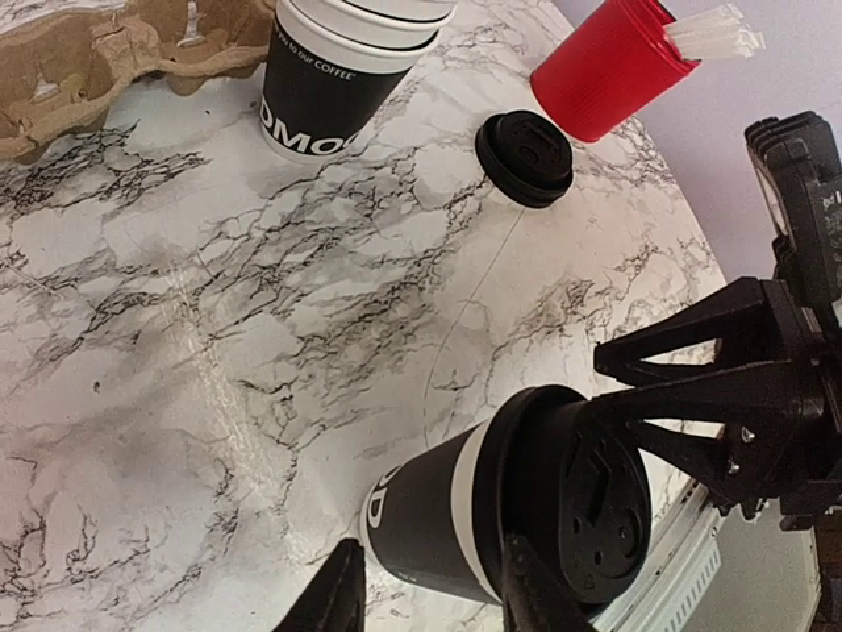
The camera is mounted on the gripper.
distance left right from fingers to the black lid at 524,154? Round it. Reply in plain English. Just about 7 cm to the right.
Sideways, where's the red cup at 619,59 compared to the fingertips? Round it. Reply in plain English. 17 cm to the right, roughly.
What is the up/down distance the TCP must travel in the tool frame to align with the black lid at 524,154? Round it. Reply in plain English. Should be 7 cm up.
What is the projected distance from the fingertips to the red cup at 619,59 along the approach direction? Round it. Reply in plain English. 34 cm.
Distance the end effector must still advance to draw even with the black lid at 524,154? Round it. Reply in plain English. 29 cm more.
